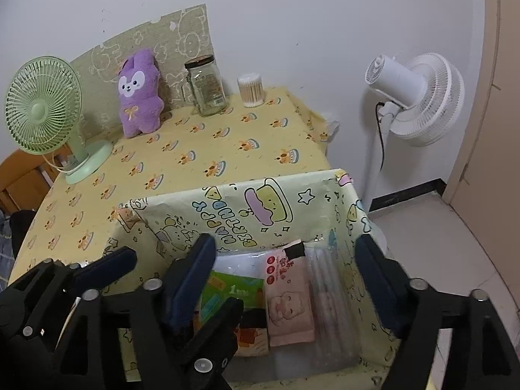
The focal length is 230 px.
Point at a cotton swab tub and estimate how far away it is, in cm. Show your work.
Location: (251, 90)
Edge pixels: (239, 93), (263, 87)
Size in the image = √((263 − 239)² + (93 − 87)²) = 25 px
Actual size ≈ 5.9 cm
Distance from the camera = focal length × actual size ÷ size in the image = 230 × 5.9 ÷ 25 = 54.3 cm
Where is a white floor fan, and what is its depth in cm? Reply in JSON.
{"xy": [418, 99], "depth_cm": 52.5}
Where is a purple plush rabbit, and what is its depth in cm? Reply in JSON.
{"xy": [139, 93], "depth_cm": 46.8}
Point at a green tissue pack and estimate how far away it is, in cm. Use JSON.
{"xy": [233, 291], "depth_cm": 17.0}
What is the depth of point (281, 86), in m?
0.646
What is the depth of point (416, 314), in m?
0.054
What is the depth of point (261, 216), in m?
0.192
